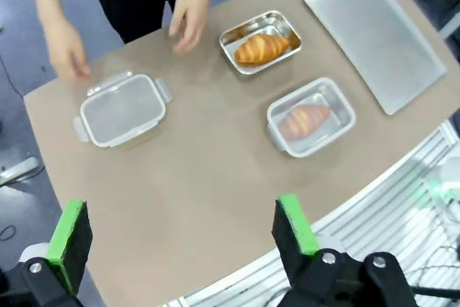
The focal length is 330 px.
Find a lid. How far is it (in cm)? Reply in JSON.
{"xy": [120, 109], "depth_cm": 76.7}
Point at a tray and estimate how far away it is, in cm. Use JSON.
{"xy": [375, 36], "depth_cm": 82.3}
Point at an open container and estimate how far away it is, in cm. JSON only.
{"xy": [261, 42], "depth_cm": 76.7}
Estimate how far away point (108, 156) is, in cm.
73.5
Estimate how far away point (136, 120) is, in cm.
75.7
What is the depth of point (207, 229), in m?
0.676
